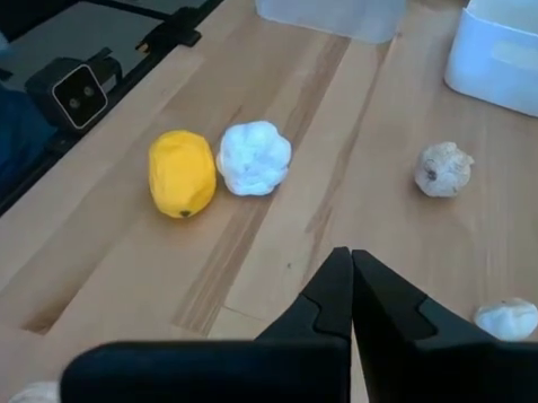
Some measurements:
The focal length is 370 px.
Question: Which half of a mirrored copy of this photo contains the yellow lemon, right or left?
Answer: Right.

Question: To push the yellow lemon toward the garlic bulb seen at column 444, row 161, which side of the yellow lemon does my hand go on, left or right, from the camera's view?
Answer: Left.

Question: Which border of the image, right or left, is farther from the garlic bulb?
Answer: Left.

